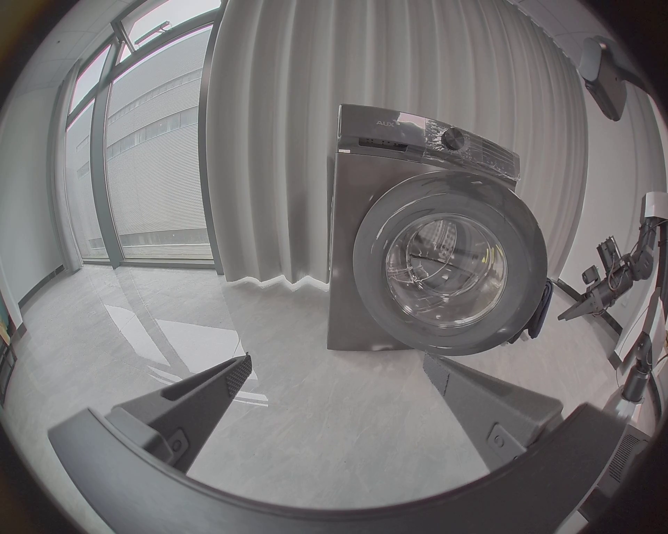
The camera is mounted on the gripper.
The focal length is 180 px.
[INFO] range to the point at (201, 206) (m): 1.086
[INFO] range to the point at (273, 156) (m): 0.853
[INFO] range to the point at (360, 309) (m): 0.620
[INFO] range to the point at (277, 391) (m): 0.559
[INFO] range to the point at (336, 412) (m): 0.508
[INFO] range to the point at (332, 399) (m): 0.550
